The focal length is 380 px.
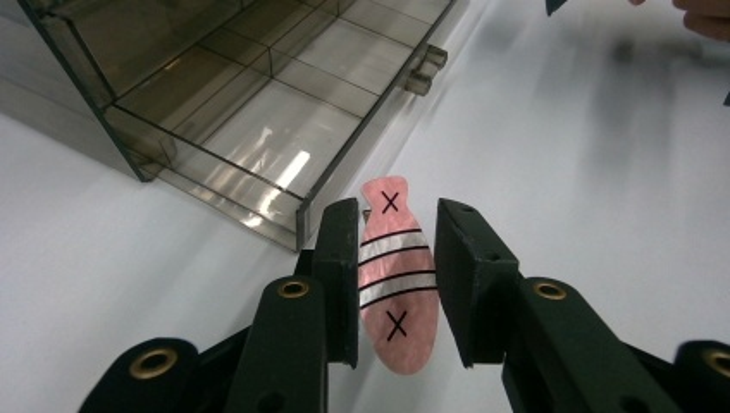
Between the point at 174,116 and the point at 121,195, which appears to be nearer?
the point at 121,195

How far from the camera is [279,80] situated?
0.644 ft

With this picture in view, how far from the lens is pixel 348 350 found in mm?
72

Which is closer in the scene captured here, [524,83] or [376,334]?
[376,334]

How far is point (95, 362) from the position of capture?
118 mm

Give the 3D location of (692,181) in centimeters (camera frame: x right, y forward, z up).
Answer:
(16.5, 18.6, 1.3)

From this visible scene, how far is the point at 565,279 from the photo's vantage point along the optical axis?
15.0cm

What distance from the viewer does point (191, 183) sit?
0.505ft

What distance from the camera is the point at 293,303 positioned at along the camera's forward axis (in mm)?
60

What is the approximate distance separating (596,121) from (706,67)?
0.366ft

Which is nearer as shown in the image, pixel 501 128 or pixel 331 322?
pixel 331 322

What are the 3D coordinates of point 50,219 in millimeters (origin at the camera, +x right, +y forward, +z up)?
(-121, 143, -5)

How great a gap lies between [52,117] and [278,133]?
0.086 meters

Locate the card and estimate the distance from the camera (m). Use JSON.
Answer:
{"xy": [391, 284], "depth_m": 0.108}

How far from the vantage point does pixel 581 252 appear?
0.518 ft

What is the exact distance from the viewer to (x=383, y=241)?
0.370 feet

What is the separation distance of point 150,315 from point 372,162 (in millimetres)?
107

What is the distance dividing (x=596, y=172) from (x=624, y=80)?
3.44 inches
